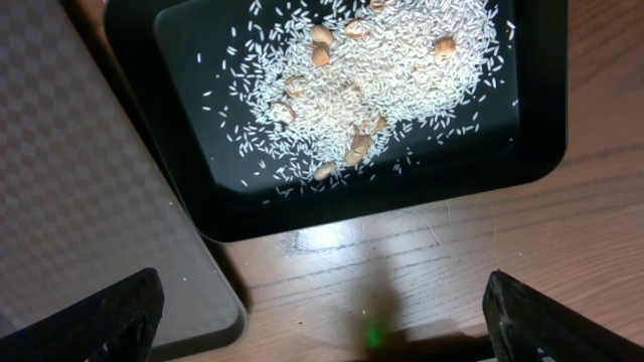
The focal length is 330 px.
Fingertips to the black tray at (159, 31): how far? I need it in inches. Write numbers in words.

Nine inches

